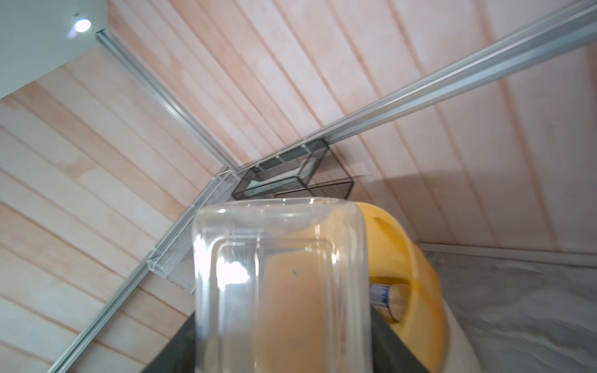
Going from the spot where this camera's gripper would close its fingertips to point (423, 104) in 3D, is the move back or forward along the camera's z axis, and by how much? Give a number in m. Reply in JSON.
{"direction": "forward", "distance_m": 0.208}

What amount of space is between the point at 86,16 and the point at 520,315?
109.2cm

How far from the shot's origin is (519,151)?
316 millimetres

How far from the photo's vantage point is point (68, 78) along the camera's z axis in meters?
0.57

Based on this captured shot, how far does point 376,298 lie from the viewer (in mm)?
394

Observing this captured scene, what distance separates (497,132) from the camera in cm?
31.4

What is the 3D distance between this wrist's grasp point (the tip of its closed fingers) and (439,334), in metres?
0.23

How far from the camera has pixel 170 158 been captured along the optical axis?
0.69 meters

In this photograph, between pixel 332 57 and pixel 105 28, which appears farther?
pixel 105 28

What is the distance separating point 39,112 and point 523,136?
1.00 meters

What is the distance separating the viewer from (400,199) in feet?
1.67

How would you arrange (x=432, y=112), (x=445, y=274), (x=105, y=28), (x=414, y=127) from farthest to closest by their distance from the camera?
(x=105, y=28), (x=445, y=274), (x=414, y=127), (x=432, y=112)

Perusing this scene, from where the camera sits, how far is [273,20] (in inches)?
14.75

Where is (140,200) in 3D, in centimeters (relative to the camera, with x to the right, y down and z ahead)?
(-43.4, 4.9, 63.2)

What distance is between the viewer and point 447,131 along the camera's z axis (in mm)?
349

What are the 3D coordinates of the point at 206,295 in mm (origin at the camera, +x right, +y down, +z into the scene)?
(-24, 33, 66)

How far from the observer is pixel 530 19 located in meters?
0.23

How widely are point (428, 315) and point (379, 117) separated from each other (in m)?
0.27

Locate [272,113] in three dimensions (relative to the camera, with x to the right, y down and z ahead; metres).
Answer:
(-0.030, -0.168, 0.532)

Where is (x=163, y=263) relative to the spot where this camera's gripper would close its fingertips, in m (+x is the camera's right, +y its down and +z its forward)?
(-0.327, 0.155, 0.476)

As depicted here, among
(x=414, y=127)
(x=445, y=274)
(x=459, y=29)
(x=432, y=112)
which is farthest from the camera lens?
(x=445, y=274)

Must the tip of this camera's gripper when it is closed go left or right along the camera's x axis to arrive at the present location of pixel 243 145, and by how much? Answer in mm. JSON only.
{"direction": "left", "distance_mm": 136}

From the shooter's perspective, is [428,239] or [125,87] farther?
[125,87]

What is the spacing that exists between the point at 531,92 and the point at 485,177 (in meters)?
0.15

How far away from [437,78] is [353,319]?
0.33 meters

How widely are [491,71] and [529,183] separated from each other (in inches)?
8.79
